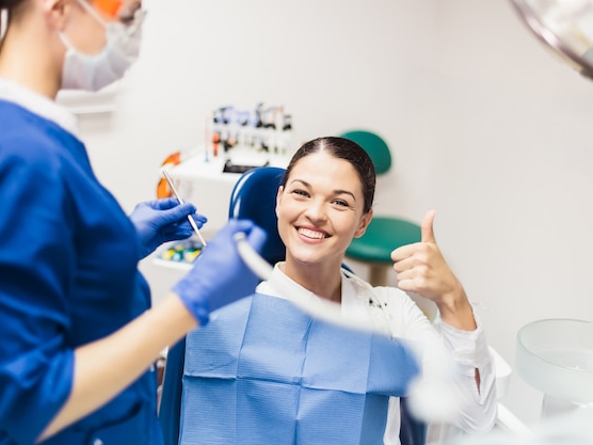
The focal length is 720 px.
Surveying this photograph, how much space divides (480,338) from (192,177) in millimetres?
1532

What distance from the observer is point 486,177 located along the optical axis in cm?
289

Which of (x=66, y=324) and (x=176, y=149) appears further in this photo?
(x=176, y=149)

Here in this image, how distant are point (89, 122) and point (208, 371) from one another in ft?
5.56

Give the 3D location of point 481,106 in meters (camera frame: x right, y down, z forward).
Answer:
(0.74, -0.47, 2.91)

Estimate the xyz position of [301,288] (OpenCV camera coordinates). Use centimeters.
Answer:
(1, 15, 166)

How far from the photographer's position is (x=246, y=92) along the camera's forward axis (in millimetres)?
3162

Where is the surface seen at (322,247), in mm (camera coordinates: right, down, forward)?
(57, 54, 1591)

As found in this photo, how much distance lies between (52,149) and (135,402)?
0.41m

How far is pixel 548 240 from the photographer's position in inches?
97.7

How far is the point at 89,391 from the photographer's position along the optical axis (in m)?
0.83

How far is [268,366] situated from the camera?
1627mm

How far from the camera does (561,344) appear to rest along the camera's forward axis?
197 cm

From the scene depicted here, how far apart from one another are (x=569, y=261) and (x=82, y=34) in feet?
6.37

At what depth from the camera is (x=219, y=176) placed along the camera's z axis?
269 cm

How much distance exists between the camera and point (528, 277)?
2.61 meters

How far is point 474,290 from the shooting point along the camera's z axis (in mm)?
3020

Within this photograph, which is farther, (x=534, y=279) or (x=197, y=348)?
(x=534, y=279)

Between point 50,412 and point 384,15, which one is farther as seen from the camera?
point 384,15

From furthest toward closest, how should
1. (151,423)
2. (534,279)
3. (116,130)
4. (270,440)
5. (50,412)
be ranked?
(116,130)
(534,279)
(270,440)
(151,423)
(50,412)

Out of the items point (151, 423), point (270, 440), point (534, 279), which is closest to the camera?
point (151, 423)

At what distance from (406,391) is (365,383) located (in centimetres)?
10

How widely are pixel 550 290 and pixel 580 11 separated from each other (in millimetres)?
1752
